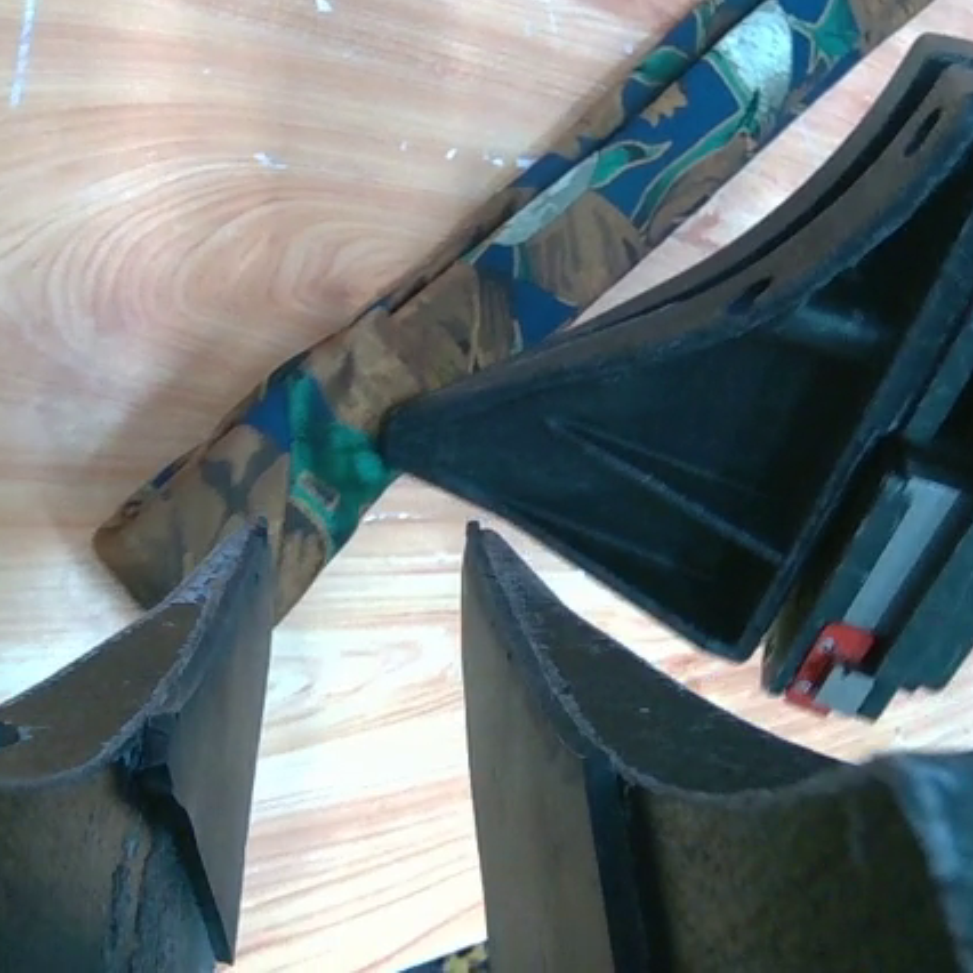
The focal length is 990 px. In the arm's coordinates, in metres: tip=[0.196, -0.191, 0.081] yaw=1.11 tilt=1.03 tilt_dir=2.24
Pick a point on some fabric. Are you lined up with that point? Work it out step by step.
Fabric: pixel (288, 469)
Where the gripper would land if it went straight down: (165, 511)
Gap right in the picture ≈ 0.015 m
Gap up in the picture ≈ 0.010 m
Picture right, in the arm's axes = (cos(yaw), sin(yaw)) = (cos(1.11), sin(1.11)) = (0.445, 0.896)
Picture up, in the arm's axes = (-sin(yaw), cos(yaw)) = (-0.896, 0.445)
Move = gap right × picture right + gap up × picture up = 0.015 × (0.445, 0.896) + 0.010 × (-0.896, 0.445) = (-0.002, 0.018) m
Goal = tip + move = (0.196, -0.191) + (-0.002, 0.018) = (0.194, -0.173) m
Length of the move = √((-0.002)² + 0.018²) = 0.018 m
Lined up (within 0.02 m)? 0.018 < 0.02, so yes
